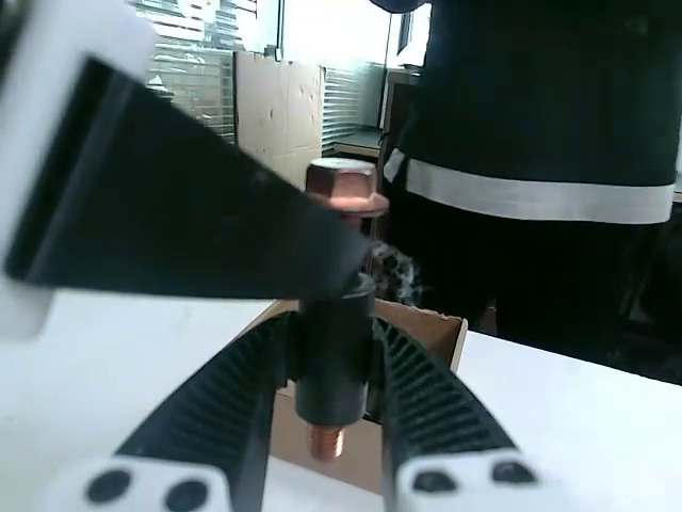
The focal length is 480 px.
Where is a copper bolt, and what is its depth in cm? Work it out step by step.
Pixel: (325, 442)
Edges: (308, 442), (342, 445)
Apparent size = √((342 − 308)² + (445 − 442)²) = 34 px
Physical size ≈ 1.0 cm
Distance from the camera = focal length × physical size / apparent size = 480 × 1.0 / 34 = 14.1 cm
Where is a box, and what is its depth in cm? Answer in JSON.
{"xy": [441, 333], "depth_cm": 40.4}
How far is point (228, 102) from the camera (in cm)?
107.4
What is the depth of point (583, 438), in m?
0.350
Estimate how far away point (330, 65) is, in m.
1.473
